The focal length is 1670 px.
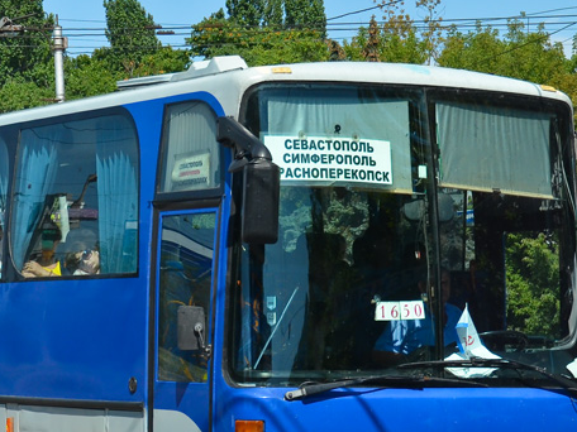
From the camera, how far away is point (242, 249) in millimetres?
8595

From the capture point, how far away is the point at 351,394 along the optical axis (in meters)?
8.49

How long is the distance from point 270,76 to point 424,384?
5.91ft

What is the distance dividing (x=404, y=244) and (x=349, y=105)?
0.79 meters

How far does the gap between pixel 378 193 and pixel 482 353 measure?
102cm

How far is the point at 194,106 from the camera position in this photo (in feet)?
30.0

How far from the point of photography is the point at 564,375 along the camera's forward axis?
9.23m

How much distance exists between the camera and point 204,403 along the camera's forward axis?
28.2 ft

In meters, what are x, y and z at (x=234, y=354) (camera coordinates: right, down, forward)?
(-0.27, 0.70, 8.48)

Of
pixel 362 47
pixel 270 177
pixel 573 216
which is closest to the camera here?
pixel 270 177

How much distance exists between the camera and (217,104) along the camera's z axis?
8.94 metres

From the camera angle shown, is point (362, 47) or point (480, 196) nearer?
point (480, 196)

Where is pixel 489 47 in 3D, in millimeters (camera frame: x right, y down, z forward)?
(7138, -6027, 60803)

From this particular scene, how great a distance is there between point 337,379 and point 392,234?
33.1 inches

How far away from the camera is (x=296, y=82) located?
29.1 ft

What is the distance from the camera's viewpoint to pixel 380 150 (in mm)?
8892

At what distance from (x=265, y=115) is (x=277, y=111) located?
0.07 meters

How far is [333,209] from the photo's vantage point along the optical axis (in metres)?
8.70

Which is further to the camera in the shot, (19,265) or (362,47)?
(362,47)

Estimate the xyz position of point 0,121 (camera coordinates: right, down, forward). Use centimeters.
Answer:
(-189, -62, 1092)

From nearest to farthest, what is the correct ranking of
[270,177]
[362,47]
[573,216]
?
[270,177] < [573,216] < [362,47]

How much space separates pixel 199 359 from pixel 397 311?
3.48 ft
